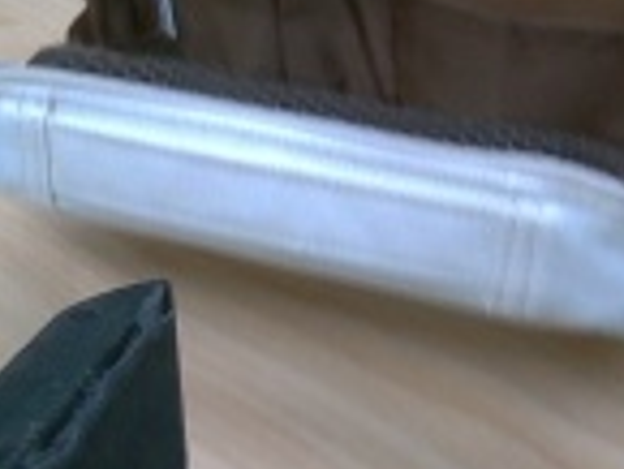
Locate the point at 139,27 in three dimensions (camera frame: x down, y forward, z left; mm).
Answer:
(-70, 332, 57)

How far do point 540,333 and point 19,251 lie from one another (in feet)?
0.558

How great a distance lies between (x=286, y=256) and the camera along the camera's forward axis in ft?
0.729

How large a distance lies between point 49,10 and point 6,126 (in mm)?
186

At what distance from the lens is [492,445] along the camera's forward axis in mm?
245

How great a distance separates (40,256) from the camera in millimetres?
316

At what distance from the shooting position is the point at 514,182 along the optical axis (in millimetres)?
195

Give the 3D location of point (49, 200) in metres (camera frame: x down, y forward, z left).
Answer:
(-0.008, 0.245, 0.065)

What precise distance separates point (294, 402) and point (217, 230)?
62 mm

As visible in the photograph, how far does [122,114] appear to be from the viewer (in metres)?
0.230

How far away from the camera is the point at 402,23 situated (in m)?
0.294

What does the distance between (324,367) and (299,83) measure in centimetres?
10.4

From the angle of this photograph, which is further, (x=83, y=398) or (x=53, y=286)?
(x=53, y=286)

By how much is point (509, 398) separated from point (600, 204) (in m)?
0.083

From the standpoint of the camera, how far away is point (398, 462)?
246 mm

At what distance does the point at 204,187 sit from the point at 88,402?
0.148 meters

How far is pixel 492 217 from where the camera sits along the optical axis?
0.197 m

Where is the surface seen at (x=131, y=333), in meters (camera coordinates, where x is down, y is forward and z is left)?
(0.009, 0.090, 0.017)

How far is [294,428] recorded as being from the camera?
25.8cm
